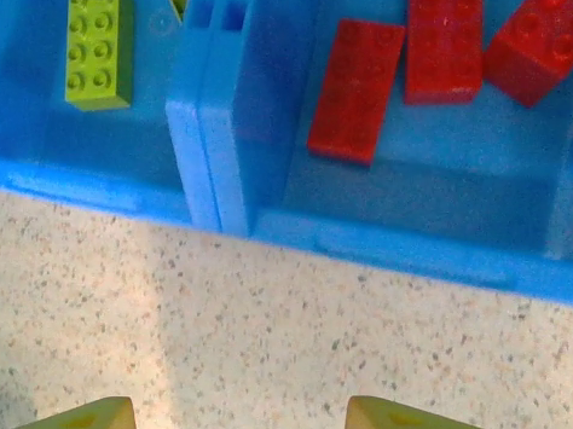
(1) Where would the lime green brick located at 100,19 land, top or bottom, once the image is given a quarter-turn clockwise?
Solution: top
(2) Seen from the camera, does reaching the red lego located at 543,40 from its right put the hand between the lime green brick located at 100,19 and the red lego located at 543,40?
Solution: no
